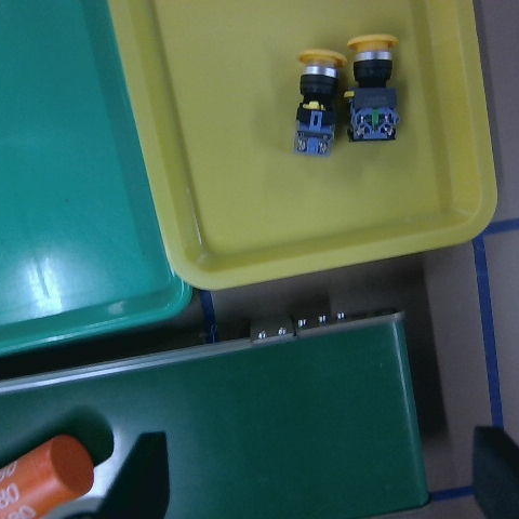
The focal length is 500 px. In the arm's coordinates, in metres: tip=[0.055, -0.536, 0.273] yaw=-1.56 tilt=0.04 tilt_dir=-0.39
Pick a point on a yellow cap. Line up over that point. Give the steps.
Yellow cap: at (370, 42)
Spot straight below the gripper: (290, 303)
Error right in the picture ~ 0.062 m
Error up in the picture ~ 0.200 m
Picture right, in the arm's axes = (cos(yaw), sin(yaw)) = (cos(-1.56), sin(-1.56)) = (0.011, -1.000)
Picture up, in the arm's axes = (-sin(yaw), cos(yaw)) = (1.000, 0.011)
Move = error right * picture right + error up * picture up = 0.062 * (0.011, -1.000) + 0.200 * (1.000, 0.011) = (0.201, -0.060) m
Goal = tip + move = (0.055, -0.536) + (0.201, -0.060) = (0.256, -0.596) m
Length of the move = sqrt(0.201**2 + (-0.060)**2) = 0.210 m
Lined up before moving (within 0.02 m)? 0.210 >= 0.02, so no
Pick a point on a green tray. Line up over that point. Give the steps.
Green tray: at (48, 253)
Spot straight below the gripper: (290, 303)
Error right in the picture ~ -0.201 m
Error up in the picture ~ 0.047 m
Picture right, in the arm's axes = (cos(yaw), sin(yaw)) = (cos(-1.56), sin(-1.56)) = (0.011, -1.000)
Picture up, in the arm's axes = (-sin(yaw), cos(yaw)) = (1.000, 0.011)
Move = error right * picture right + error up * picture up = -0.201 * (0.011, -1.000) + 0.047 * (1.000, 0.011) = (0.045, 0.202) m
Goal = tip + move = (0.055, -0.536) + (0.045, 0.202) = (0.100, -0.334) m
Length of the move = sqrt(0.045**2 + 0.202**2) = 0.207 m
Lined up before moving (within 0.02 m)? 0.207 >= 0.02, so no
